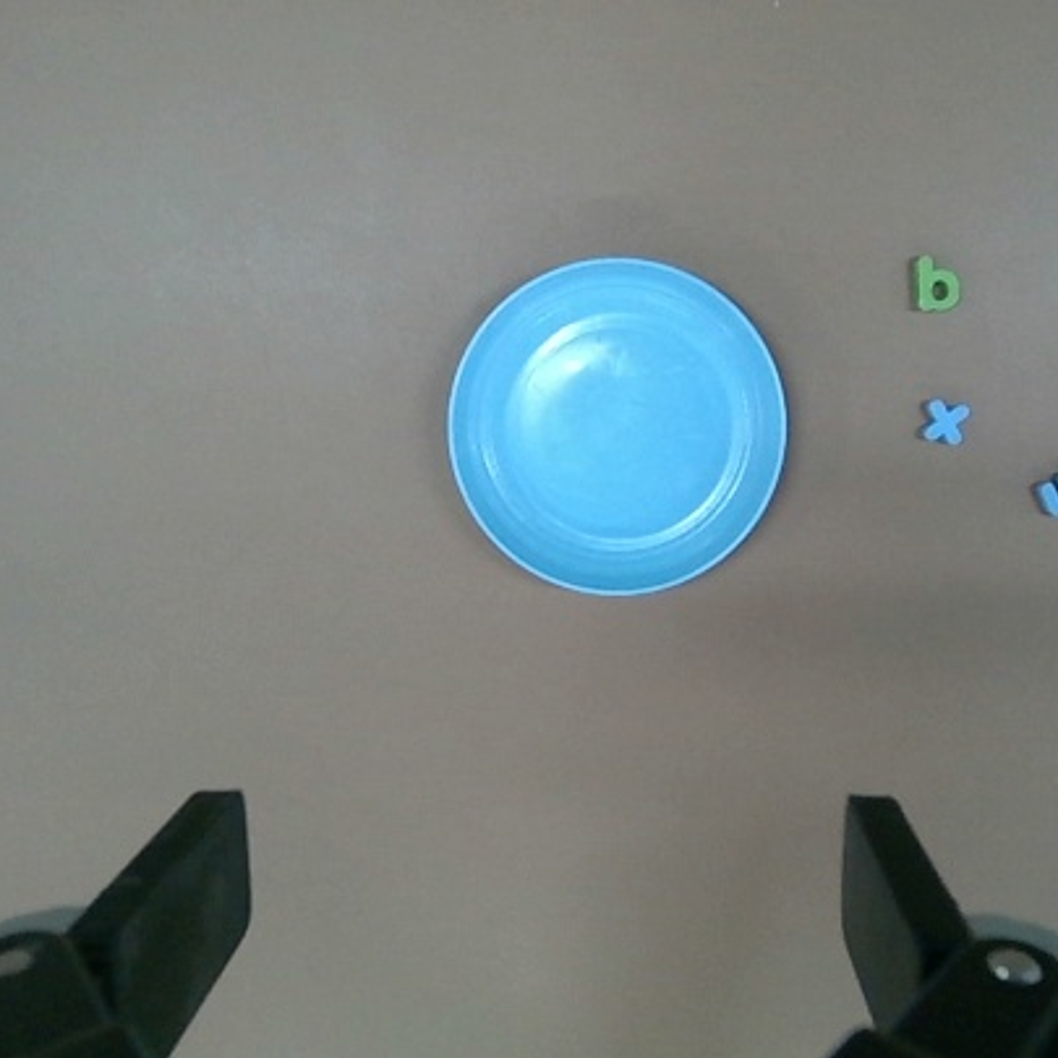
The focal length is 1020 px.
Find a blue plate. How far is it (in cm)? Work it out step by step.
Position in the image: (615, 400)
Endpoints: (450, 427), (785, 427)
Size in pixels = 785 − 450 = 335 px
Actual size ≈ 19.8 cm
Distance from the camera = focal length × actual size ÷ size in pixels = 1020 × 19.8 ÷ 335 = 60.3 cm
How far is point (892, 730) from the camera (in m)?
0.640
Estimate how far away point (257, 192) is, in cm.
61.1
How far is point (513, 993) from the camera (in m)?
0.669
